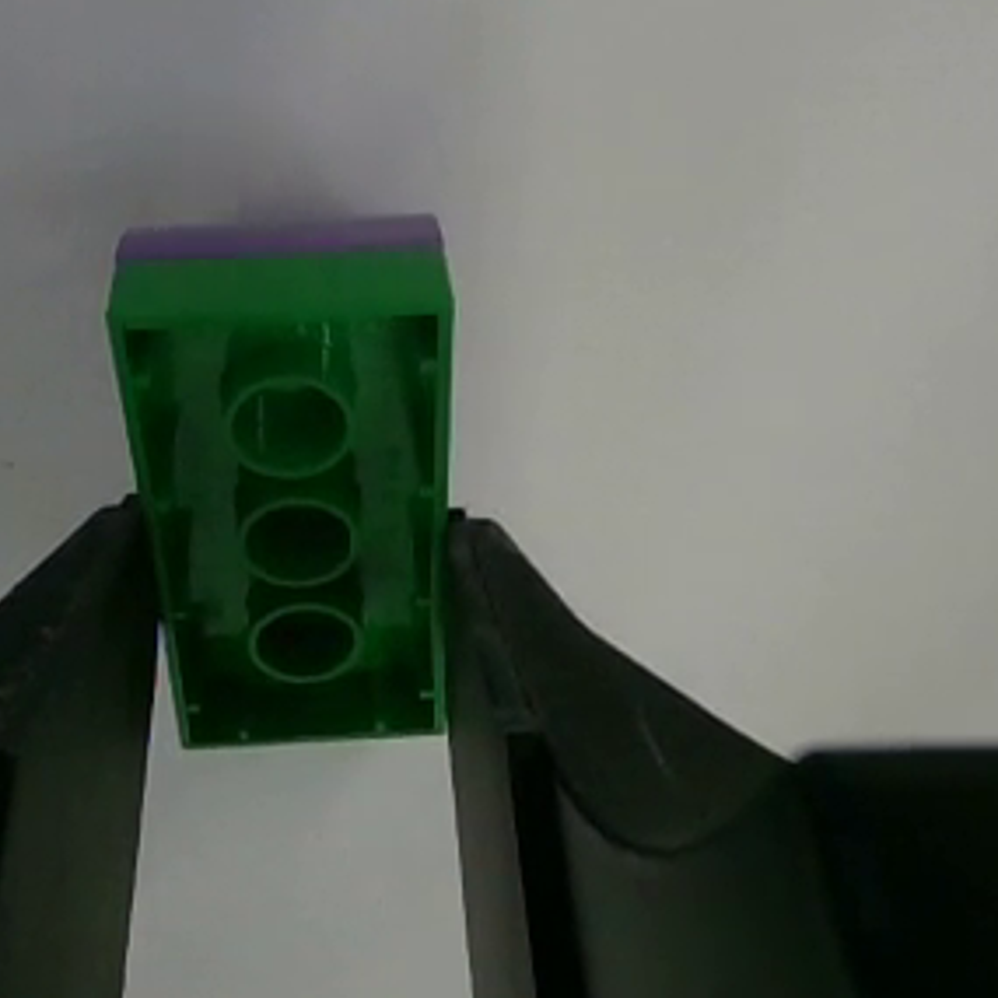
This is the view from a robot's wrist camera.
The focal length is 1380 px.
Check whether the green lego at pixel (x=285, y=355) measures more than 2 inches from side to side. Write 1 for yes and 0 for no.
0

